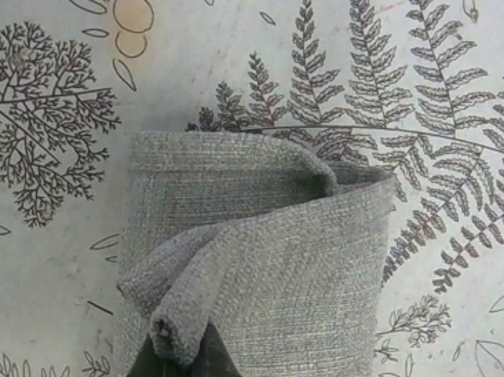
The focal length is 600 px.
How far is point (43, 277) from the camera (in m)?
0.166
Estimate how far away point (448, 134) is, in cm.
18.5
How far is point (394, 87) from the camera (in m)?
0.177
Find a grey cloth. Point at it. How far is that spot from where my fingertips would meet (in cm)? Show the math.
Where the fingertips would meet: pixel (185, 339), depth: about 14.9 cm
Grey cloth: pixel (254, 238), depth: about 14.0 cm
Ahead = object depth - fingertip depth = 14.0 - 14.9 = -0.9 cm
Right of the fingertips: about 1.6 cm
Down from the fingertips: about -2.5 cm
Straight-line distance = sqrt(ahead^2 + right^2 + down^2) = sqrt((-0.9)^2 + 1.6^2 + (-2.5)^2) = 3.1 cm
